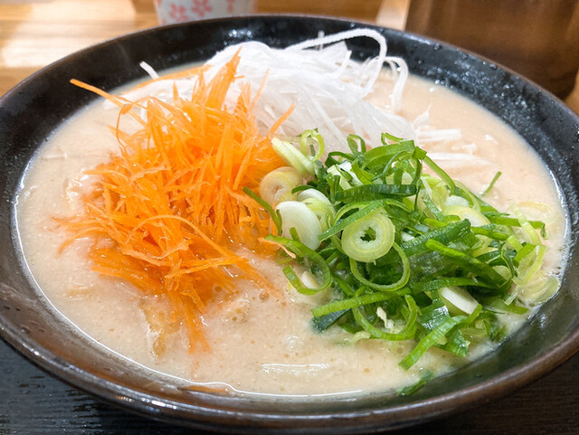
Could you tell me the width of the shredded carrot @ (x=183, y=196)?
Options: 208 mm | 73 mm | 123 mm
73 mm
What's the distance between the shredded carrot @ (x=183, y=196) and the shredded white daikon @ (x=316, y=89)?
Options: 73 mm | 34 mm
73 mm
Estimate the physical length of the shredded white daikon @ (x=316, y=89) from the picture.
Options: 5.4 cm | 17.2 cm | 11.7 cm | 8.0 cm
11.7 cm
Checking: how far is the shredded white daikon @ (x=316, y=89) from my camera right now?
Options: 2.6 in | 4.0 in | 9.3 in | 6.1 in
9.3 in
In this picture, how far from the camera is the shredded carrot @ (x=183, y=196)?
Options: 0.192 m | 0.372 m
0.192 m
